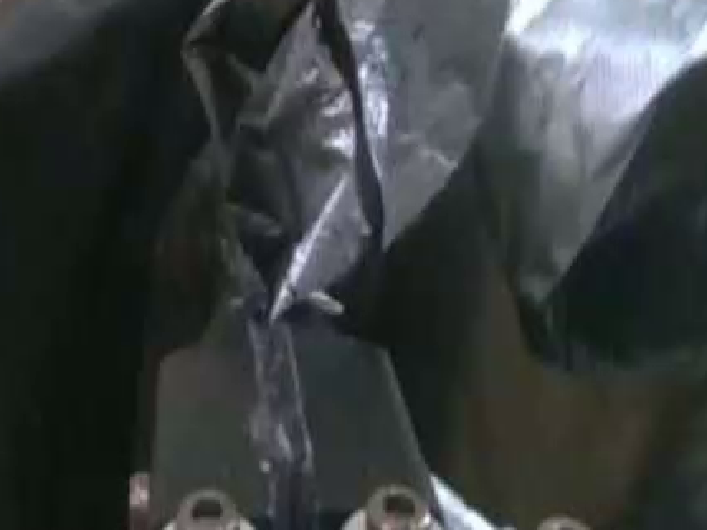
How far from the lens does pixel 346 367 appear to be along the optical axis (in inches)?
5.47

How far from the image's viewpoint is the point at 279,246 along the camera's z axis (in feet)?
0.50

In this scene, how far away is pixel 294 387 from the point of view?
5.23 inches

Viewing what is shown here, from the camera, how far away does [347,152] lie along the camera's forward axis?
15.8 centimetres

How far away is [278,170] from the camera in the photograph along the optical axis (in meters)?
0.15

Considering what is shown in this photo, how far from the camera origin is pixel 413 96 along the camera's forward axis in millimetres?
164

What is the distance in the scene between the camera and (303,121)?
156 millimetres
